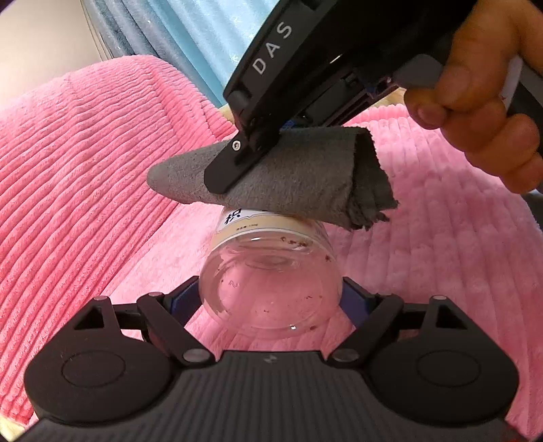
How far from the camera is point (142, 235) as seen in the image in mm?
394

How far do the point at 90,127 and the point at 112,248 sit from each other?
20.6 cm

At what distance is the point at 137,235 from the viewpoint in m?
0.39

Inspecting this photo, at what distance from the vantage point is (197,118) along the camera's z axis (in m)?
0.53

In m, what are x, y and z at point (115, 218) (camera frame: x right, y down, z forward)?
(-0.256, -0.013, 0.349)

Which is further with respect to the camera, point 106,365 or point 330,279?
point 330,279

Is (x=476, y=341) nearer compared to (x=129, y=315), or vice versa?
(x=476, y=341)

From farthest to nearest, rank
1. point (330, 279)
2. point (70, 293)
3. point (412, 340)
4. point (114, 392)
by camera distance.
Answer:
point (70, 293) → point (330, 279) → point (412, 340) → point (114, 392)

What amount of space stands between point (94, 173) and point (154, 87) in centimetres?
24.2

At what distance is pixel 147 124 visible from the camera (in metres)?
0.42

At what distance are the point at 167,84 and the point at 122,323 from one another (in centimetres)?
54.8

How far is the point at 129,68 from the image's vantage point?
1.260ft

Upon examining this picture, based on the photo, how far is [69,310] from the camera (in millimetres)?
264

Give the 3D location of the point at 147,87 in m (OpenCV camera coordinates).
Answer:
(-0.265, -0.288, 0.419)

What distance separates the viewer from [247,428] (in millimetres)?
38

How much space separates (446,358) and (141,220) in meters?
0.44

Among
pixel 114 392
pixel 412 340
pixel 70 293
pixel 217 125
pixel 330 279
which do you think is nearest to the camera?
pixel 114 392

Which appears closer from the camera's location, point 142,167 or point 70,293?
point 70,293

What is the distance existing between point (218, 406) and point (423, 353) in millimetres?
56

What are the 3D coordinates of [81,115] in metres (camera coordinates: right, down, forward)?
(-0.320, -0.183, 0.298)

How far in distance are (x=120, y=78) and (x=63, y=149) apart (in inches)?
7.68

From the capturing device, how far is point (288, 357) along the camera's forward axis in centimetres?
6.2

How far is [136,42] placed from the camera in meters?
0.41
